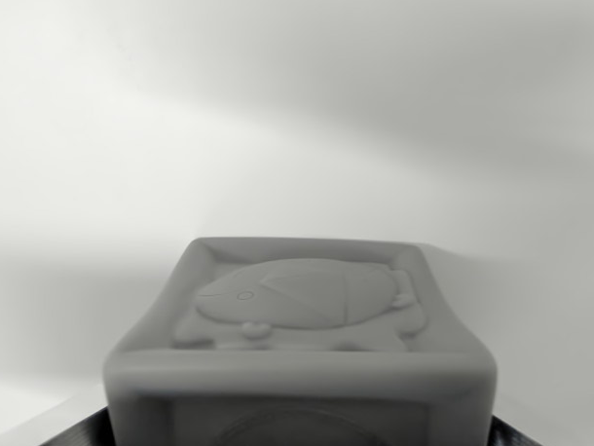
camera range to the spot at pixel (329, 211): 11.6 centimeters
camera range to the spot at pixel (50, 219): 11.9 centimeters
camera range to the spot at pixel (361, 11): 10.4 centimeters
